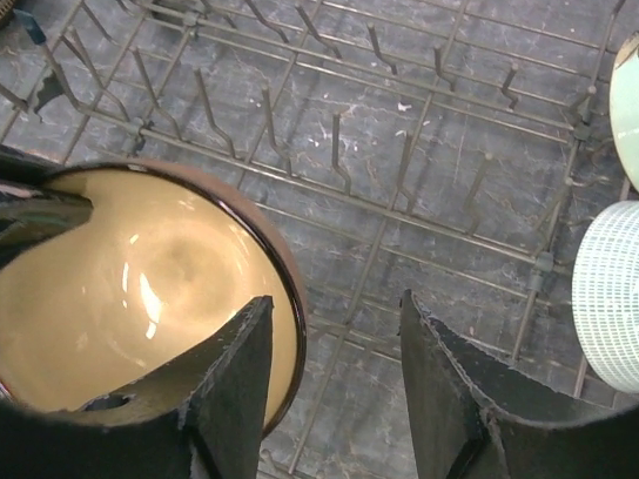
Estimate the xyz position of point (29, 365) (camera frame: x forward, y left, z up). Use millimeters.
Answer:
(209, 117, -51)

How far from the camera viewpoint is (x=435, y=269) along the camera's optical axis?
1.219 feet

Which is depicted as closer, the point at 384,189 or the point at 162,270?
the point at 162,270

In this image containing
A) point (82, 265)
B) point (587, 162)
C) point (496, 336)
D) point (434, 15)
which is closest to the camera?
point (82, 265)

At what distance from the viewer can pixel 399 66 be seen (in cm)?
41.9

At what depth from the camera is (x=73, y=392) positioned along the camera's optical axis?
8.48 inches

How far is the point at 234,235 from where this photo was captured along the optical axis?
216mm

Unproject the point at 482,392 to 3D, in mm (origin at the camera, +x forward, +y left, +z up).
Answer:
(78, -25, -24)

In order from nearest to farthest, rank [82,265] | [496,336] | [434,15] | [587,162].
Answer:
[82,265], [496,336], [587,162], [434,15]

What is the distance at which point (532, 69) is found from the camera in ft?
1.326

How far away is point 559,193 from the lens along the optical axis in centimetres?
37.2

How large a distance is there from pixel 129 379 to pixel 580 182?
0.336 meters

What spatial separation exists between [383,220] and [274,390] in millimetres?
210

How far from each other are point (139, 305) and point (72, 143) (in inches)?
10.03

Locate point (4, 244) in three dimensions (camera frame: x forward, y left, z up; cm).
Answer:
(17.6, 10.7, -0.2)

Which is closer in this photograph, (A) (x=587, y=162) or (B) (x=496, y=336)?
(B) (x=496, y=336)

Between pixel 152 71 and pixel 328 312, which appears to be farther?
pixel 152 71

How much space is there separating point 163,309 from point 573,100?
0.346 meters

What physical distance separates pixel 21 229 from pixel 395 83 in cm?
31.4

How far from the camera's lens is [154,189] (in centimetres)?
20.4

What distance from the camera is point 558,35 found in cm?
39.5

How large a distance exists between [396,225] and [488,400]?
0.315 metres

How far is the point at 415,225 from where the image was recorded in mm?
382
